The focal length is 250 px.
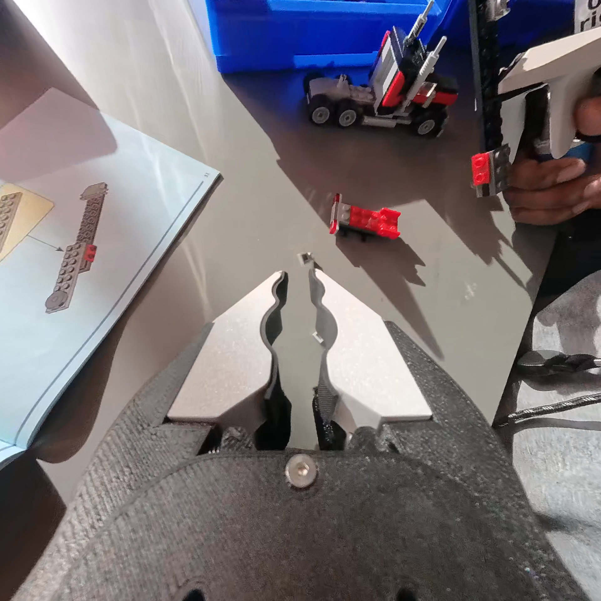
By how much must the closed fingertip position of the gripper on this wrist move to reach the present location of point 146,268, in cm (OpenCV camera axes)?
(-9.8, -0.4, 0.6)

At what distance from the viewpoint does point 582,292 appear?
20.6cm

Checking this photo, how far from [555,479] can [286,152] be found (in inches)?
11.68

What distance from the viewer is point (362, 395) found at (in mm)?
69

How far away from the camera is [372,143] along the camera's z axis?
23.3 centimetres

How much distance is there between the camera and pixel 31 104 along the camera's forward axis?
0.562 ft

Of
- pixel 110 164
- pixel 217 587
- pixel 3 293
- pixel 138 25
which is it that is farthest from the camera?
pixel 138 25

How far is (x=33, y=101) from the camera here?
6.78 inches

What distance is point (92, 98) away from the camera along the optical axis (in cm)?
18.3

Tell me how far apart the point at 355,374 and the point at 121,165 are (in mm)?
206

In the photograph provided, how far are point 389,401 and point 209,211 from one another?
170mm

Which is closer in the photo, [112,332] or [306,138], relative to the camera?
[112,332]

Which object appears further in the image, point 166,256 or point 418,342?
point 418,342

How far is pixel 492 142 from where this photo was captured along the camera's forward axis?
0.14 metres

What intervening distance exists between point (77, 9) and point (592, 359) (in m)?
0.47

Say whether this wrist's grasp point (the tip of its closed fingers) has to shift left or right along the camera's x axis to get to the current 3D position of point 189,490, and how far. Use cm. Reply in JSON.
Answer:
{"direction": "left", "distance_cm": 2.1}

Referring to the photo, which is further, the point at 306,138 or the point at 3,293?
the point at 306,138

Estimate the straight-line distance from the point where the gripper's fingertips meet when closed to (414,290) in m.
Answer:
0.10

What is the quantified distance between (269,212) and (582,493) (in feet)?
0.86

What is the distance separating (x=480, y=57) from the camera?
0.407ft

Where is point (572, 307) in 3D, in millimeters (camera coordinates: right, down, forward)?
(222, 6, 205)

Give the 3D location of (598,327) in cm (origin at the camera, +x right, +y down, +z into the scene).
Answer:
(22.1, 2.0, 18.7)

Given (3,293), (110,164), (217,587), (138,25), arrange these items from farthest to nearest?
(138,25), (110,164), (3,293), (217,587)

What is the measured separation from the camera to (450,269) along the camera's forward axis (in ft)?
0.70

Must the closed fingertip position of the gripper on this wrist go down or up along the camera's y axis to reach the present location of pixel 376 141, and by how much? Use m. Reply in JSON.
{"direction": "up", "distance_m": 0.131}

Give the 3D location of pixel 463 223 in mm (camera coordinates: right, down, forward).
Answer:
(149, -70, 230)

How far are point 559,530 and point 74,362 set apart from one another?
294 millimetres
